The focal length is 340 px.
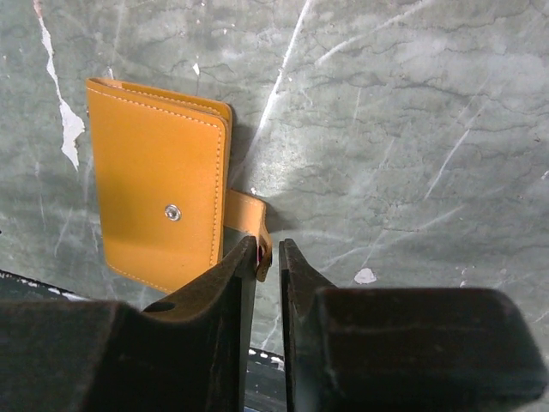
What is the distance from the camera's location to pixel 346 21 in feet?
0.41

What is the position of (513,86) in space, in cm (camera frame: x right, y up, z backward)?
(8.1, 4.1, -11.7)

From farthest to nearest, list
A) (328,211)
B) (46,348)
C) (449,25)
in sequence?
(328,211), (449,25), (46,348)

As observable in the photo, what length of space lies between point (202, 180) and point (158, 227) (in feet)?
0.14

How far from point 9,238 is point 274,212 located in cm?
21.4

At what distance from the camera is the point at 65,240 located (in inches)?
8.95

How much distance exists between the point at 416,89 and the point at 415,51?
0.044 feet

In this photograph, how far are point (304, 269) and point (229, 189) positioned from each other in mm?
77

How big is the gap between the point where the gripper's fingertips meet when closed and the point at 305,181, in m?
0.03

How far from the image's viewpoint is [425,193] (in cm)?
14.1

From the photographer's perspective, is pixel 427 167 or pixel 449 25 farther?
pixel 427 167

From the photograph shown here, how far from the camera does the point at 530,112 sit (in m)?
0.12

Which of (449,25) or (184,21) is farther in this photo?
(184,21)

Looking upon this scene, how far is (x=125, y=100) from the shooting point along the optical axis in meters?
0.15

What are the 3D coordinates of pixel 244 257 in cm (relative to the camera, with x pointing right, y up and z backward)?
(-1.2, -1.9, -11.7)

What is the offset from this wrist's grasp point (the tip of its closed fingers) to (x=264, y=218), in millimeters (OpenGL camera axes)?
(-5, 9, -19)

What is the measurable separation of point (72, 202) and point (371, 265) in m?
0.18

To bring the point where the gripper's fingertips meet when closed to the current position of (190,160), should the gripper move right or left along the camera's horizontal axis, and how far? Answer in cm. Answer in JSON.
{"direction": "left", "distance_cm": 3.6}

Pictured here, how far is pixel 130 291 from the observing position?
22.9 cm

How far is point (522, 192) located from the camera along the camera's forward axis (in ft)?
0.42

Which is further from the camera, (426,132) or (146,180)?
(146,180)

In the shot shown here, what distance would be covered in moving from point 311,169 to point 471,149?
0.06 meters

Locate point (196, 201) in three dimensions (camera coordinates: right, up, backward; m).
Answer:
(-0.039, 0.001, -0.155)

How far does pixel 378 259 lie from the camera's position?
0.16 metres

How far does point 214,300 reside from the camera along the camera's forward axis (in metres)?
0.08

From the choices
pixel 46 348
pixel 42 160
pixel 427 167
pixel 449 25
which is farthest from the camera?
pixel 42 160

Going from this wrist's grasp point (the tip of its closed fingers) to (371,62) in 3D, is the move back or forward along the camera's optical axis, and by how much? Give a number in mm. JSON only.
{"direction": "back", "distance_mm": 23}
